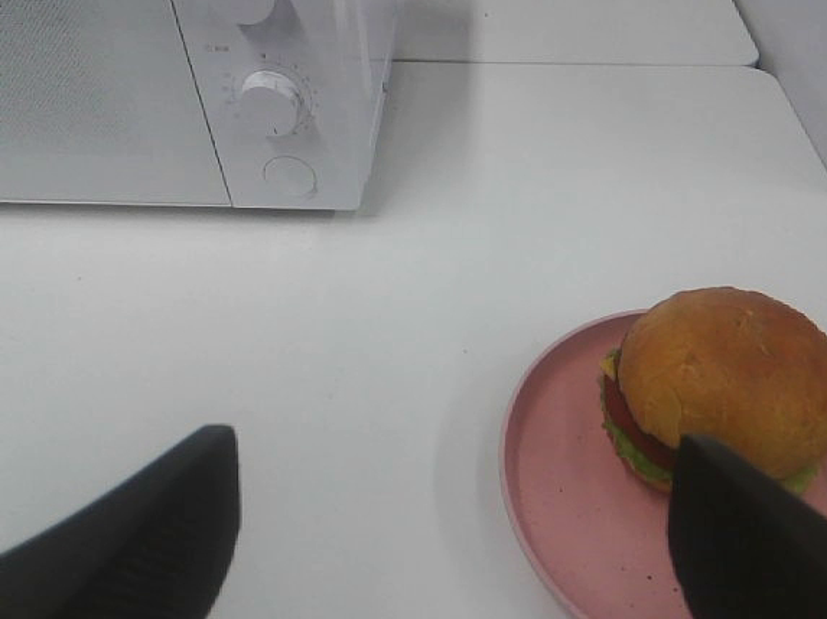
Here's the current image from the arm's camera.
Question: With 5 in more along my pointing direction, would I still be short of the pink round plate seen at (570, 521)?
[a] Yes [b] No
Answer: a

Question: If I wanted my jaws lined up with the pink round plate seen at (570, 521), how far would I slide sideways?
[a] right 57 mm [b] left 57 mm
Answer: a

